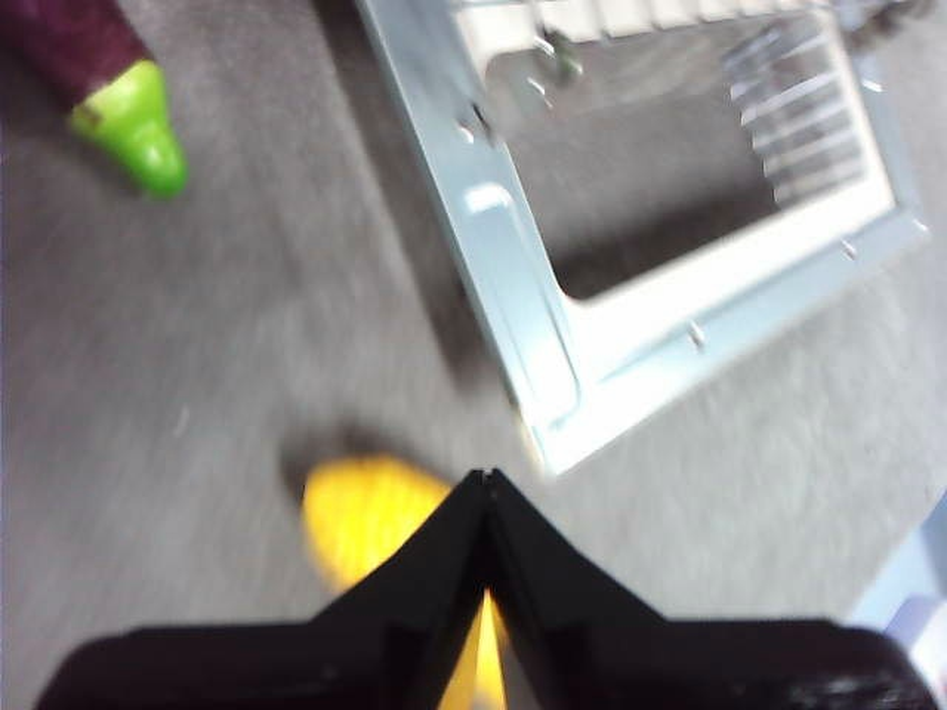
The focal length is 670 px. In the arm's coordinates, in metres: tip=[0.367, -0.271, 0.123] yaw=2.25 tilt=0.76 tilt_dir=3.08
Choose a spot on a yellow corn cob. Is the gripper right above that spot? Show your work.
Yellow corn cob: pixel (364, 512)
Going straight down, the gripper lands at: (340, 503)
Gap right in the picture ≈ 0.007 m
Gap up in the picture ≈ -0.003 m
Picture right, in the arm's axes = (cos(yaw), sin(yaw)) = (cos(2.25), sin(2.25)) = (-0.628, 0.778)
Picture up, in the arm's axes = (-sin(yaw), cos(yaw)) = (-0.778, -0.628)
Move = gap right * picture right + gap up * picture up = 0.007 * (-0.628, 0.778) + (-0.003) * (-0.778, -0.628) = (-0.002, 0.007) m
Target = tip + move = (0.367, -0.271) + (-0.002, 0.007) = (0.365, -0.264) m
Distance to move = sqrt((-0.002)^2 + 0.007^2) = 0.007 m
Lined up (within 0.02 m)? 0.007 < 0.02, so yes
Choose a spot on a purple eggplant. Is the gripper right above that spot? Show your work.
Purple eggplant: pixel (104, 58)
Going straight down, the gripper lands at: (340, 503)
Gap right in the picture ≈ -0.067 m
Gap up in the picture ≈ 0.110 m
Picture right, in the arm's axes = (cos(yaw), sin(yaw)) = (cos(2.25), sin(2.25)) = (-0.628, 0.778)
Picture up, in the arm's axes = (-sin(yaw), cos(yaw)) = (-0.778, -0.628)
Move = gap right * picture right + gap up * picture up = -0.067 * (-0.628, 0.778) + 0.110 * (-0.778, -0.628) = (-0.044, -0.121) m
Target = tip + move = (0.367, -0.271) + (-0.044, -0.121) = (0.323, -0.392) m
Distance to move = sqrt((-0.044)^2 + (-0.121)^2) = 0.129 m
Lined up (within 0.02 m)? 0.129 >= 0.02, so no
